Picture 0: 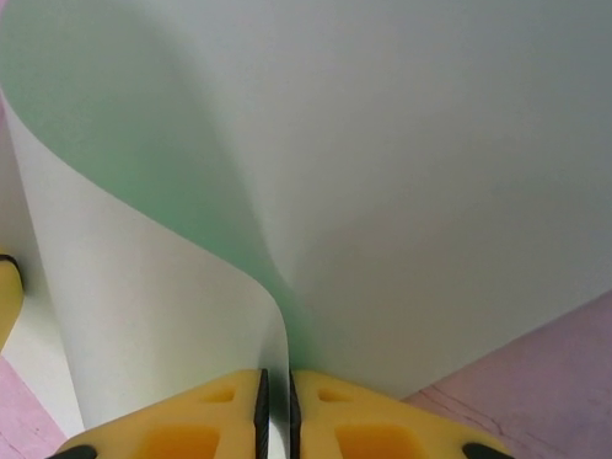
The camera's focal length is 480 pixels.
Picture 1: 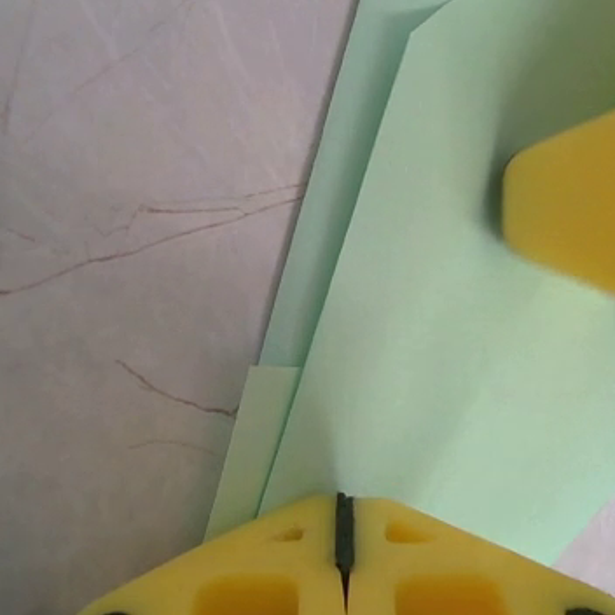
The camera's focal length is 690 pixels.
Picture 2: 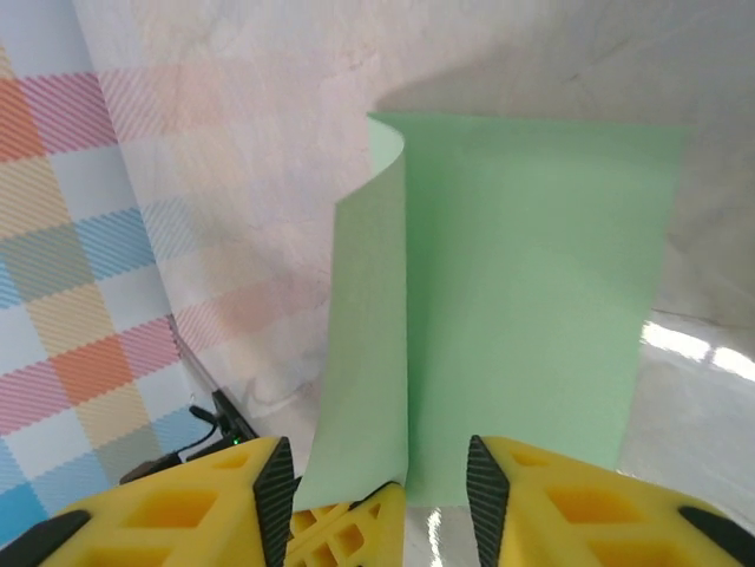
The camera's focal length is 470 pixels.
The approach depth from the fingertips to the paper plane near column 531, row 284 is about 4.7 centimeters.
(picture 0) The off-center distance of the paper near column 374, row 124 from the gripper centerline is 1.4 centimeters to the right.
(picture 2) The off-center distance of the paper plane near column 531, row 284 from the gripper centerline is 4.2 centimeters to the right.
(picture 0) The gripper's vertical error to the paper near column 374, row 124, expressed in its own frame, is 5.3 centimeters up.
